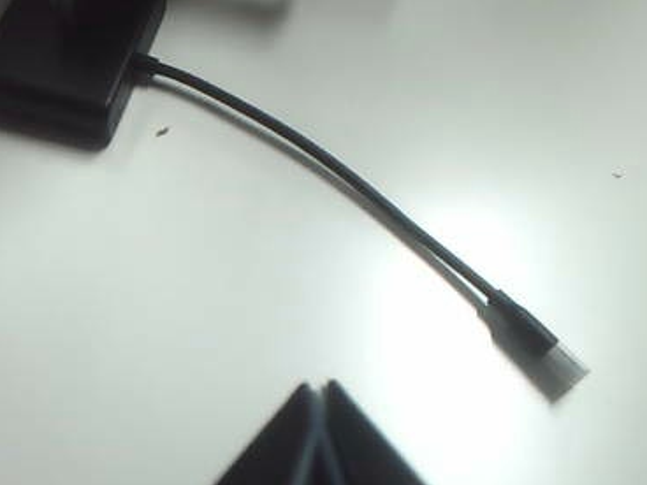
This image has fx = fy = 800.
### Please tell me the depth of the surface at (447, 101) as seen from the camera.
About 32.3 cm.

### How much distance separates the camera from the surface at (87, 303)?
The camera is 27.5 cm from the surface at (87, 303).

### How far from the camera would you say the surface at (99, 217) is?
I'd estimate 28.6 cm.

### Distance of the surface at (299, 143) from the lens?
I'd say 29.7 cm.

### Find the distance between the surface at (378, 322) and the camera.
27.8 cm from the camera.

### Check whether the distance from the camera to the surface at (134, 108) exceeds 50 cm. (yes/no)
No

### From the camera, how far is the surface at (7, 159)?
The camera is 28.7 cm from the surface at (7, 159).

